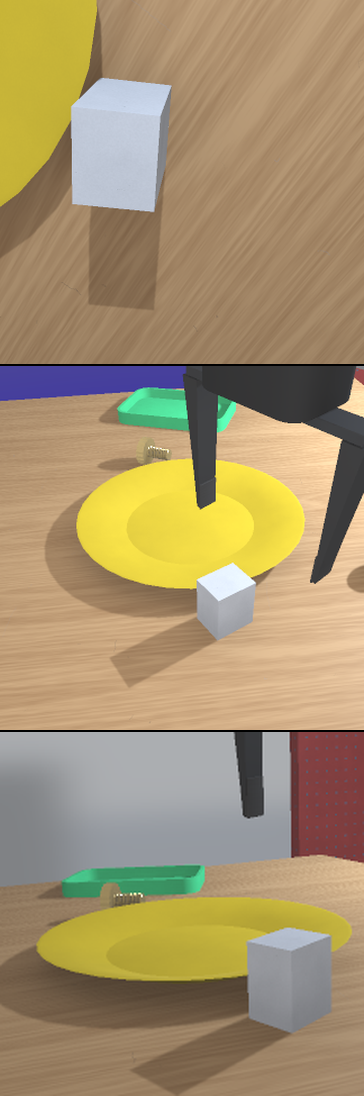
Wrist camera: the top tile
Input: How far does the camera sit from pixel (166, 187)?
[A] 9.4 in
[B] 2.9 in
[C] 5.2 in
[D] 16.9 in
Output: [A]
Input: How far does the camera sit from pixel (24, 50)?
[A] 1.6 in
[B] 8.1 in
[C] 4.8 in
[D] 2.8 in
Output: [B]
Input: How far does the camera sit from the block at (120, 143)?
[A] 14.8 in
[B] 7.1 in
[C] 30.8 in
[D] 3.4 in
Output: [B]
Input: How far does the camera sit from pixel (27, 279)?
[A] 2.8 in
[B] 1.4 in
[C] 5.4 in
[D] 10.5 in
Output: [D]
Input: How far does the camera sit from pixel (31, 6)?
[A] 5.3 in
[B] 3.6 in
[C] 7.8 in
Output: [C]
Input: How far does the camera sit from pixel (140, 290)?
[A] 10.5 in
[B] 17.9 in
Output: [A]
